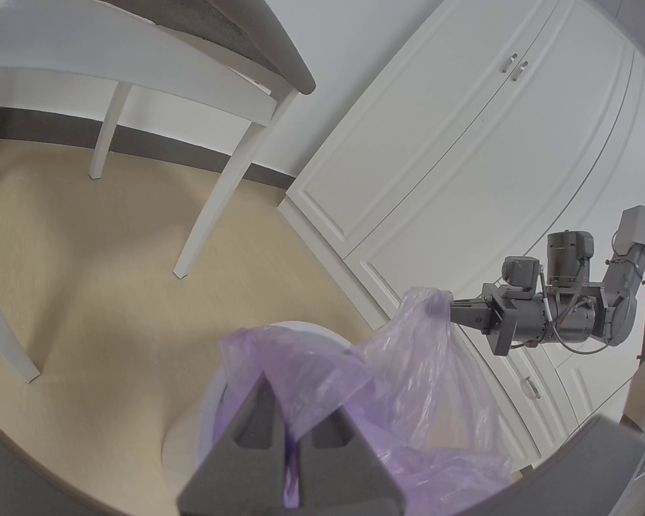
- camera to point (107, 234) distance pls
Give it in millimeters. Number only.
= 329
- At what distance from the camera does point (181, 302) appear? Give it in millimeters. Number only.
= 381
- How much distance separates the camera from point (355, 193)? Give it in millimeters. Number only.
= 804
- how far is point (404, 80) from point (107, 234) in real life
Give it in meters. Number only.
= 1.022
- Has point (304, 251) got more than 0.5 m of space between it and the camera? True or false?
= True.
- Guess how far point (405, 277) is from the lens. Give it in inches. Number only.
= 29.6
